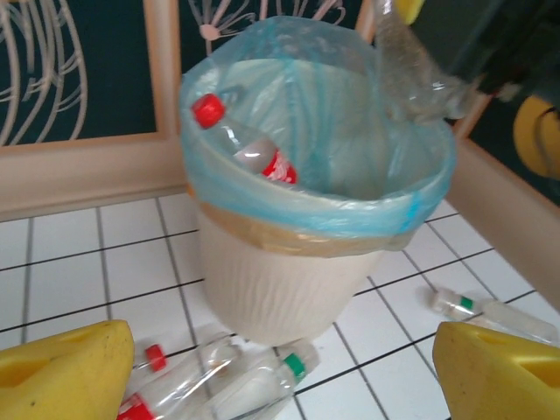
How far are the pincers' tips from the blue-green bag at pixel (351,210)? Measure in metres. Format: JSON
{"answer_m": 0.178}
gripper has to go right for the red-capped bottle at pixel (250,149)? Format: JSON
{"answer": false}
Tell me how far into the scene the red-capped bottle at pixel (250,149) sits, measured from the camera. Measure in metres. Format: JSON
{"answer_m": 0.354}
